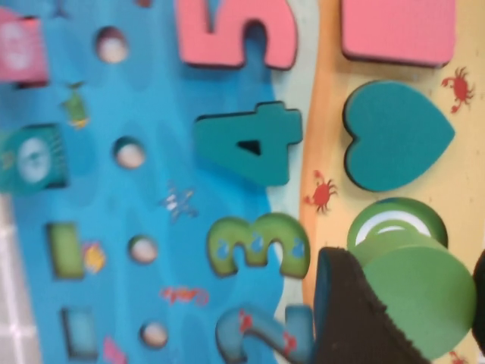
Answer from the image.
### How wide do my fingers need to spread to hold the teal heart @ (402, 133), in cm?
approx. 3.5 cm

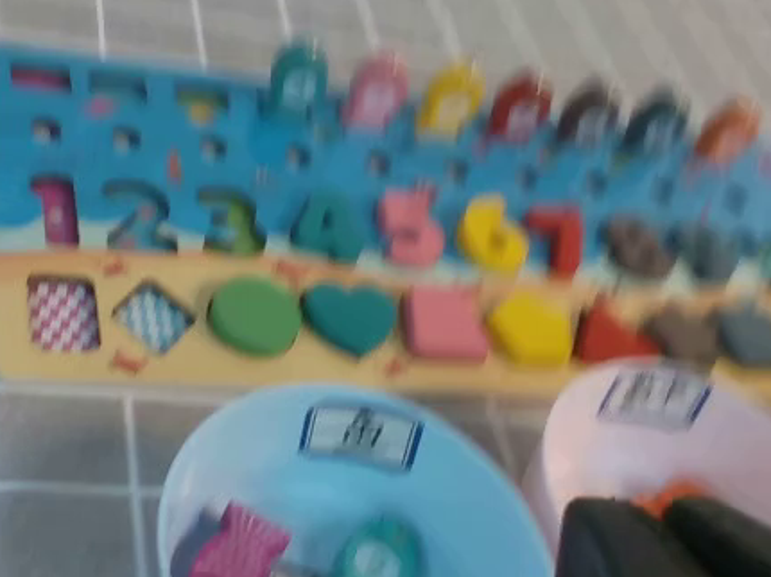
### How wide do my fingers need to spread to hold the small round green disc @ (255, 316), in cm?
approx. 3.3 cm

